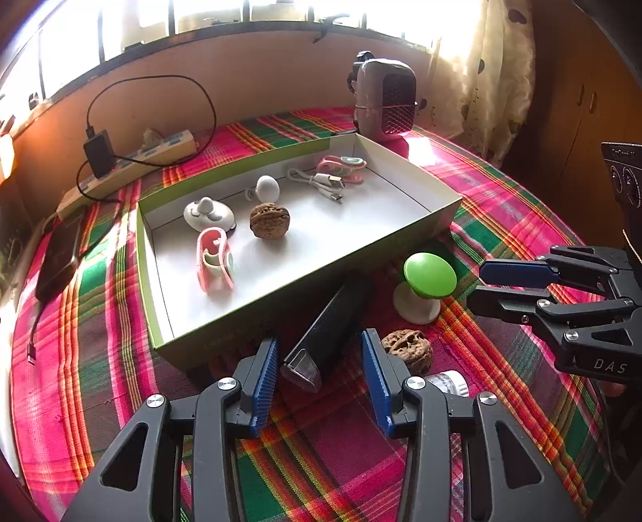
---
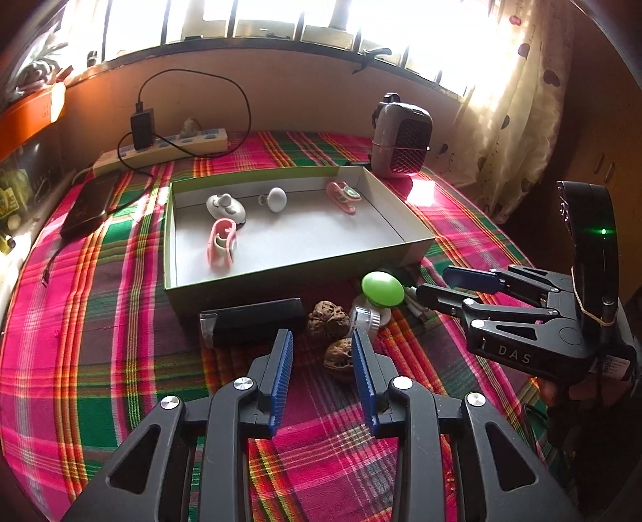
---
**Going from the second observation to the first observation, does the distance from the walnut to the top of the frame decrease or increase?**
decrease

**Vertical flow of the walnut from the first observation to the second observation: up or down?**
down

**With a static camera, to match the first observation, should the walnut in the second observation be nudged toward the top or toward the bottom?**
toward the top

